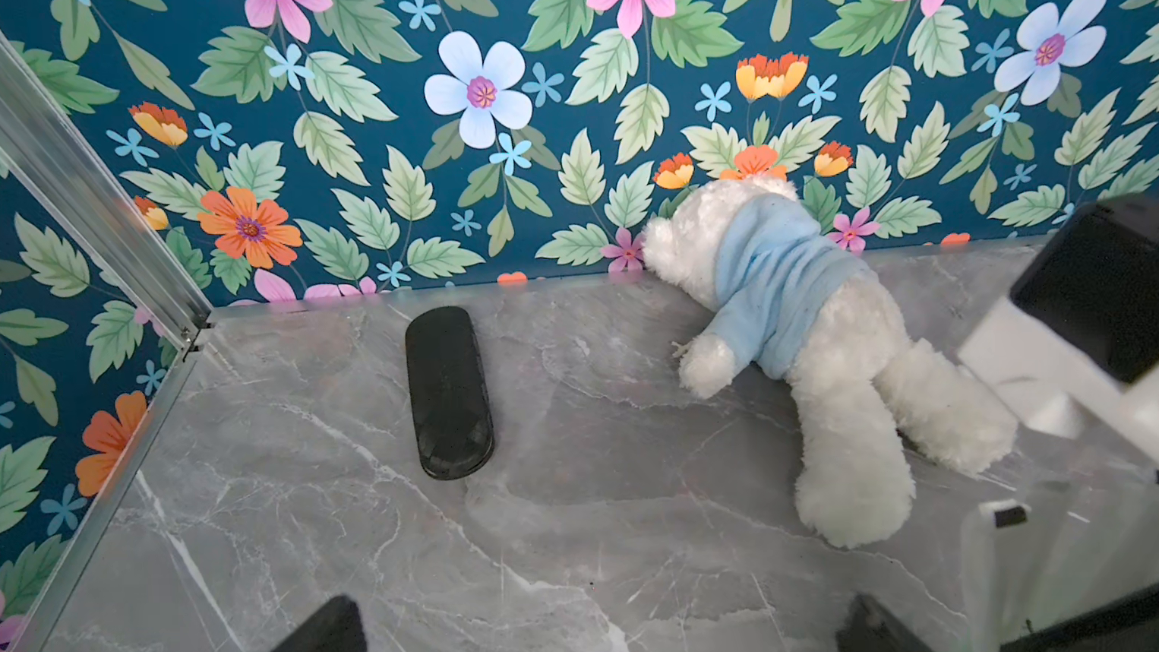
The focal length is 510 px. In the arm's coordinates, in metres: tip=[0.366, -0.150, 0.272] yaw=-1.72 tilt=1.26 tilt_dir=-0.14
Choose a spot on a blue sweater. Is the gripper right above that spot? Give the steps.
Blue sweater: pixel (789, 314)
Spot straight below the gripper: below the picture
Gap right in the picture ≈ 0.130 m
Gap up in the picture ≈ 0.243 m
Picture right, in the arm's axes = (cos(yaw), sin(yaw)) = (cos(-1.72), sin(-1.72)) = (-0.149, -0.989)
Picture up, in the arm's axes = (-sin(yaw), cos(yaw)) = (0.989, -0.149)
Move = gap right × picture right + gap up × picture up = 0.130 × (-0.149, -0.989) + 0.243 × (0.989, -0.149) = (0.221, -0.165) m
Goal = tip + move = (0.366, -0.150) + (0.221, -0.165) = (0.587, -0.315) m
Distance to move = √(0.221² + (-0.165)²) = 0.276 m
Lined up (within 0.02 m)? 0.276 ≥ 0.02, so no
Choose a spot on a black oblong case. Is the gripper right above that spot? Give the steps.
Black oblong case: pixel (450, 401)
Spot straight below the gripper: below the picture
Gap right in the picture ≈ -0.130 m
Gap up in the picture ≈ 0.219 m
Picture right, in the arm's axes = (cos(yaw), sin(yaw)) = (cos(-1.72), sin(-1.72)) = (-0.149, -0.989)
Picture up, in the arm's axes = (-sin(yaw), cos(yaw)) = (0.989, -0.149)
Move = gap right × picture right + gap up × picture up = -0.130 × (-0.149, -0.989) + 0.219 × (0.989, -0.149) = (0.236, 0.096) m
Goal = tip + move = (0.366, -0.150) + (0.236, 0.096) = (0.602, -0.054) m
Distance to move = √(0.236² + 0.096²) = 0.255 m
Lined up (within 0.02 m)? 0.255 ≥ 0.02, so no
